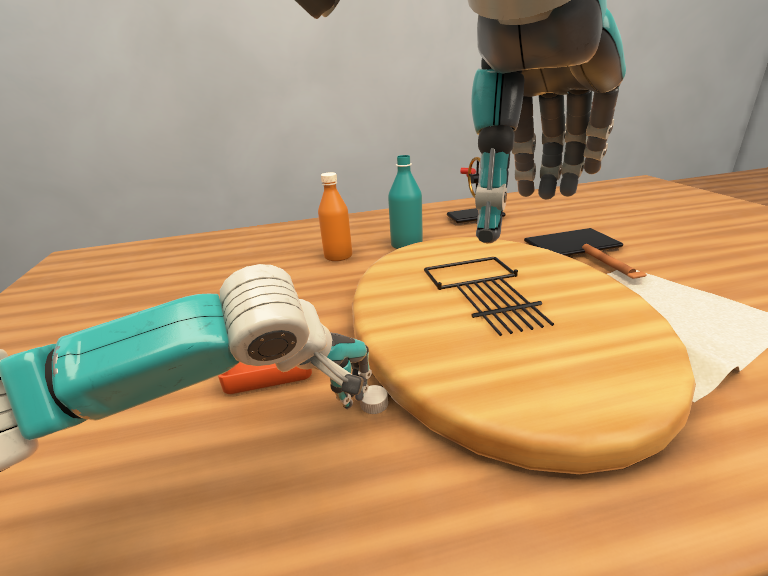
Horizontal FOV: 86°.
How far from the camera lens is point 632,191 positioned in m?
1.155

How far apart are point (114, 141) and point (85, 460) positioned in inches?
50.75

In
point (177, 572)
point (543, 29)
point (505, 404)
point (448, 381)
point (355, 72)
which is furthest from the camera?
point (355, 72)

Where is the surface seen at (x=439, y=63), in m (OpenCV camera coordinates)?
(0.201, -0.812, 1.495)

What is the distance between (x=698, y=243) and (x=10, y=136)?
1899 millimetres

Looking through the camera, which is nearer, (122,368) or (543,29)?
(543,29)

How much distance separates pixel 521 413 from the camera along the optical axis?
390 millimetres

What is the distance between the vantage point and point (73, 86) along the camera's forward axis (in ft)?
4.198

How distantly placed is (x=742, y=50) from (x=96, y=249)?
250.8cm

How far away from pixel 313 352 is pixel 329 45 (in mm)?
1370

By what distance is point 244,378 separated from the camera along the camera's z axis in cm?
49.7

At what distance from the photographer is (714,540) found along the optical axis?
32.2 centimetres

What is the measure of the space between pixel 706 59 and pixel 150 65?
2.143 m

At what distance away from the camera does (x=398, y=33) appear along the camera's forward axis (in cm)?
142.2

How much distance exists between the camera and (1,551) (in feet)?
1.145

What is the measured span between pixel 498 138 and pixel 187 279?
782mm

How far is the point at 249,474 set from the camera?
1.319 ft

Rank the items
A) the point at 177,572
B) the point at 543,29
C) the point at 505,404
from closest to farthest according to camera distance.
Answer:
the point at 543,29 → the point at 177,572 → the point at 505,404

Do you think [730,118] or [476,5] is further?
[730,118]

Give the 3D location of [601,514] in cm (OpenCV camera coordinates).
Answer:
(18.2, 19.0, 34.6)

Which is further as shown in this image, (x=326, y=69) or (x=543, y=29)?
(x=326, y=69)

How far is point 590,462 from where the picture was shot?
362 mm

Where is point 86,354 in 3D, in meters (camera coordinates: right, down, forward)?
(-0.198, 0.044, 0.276)
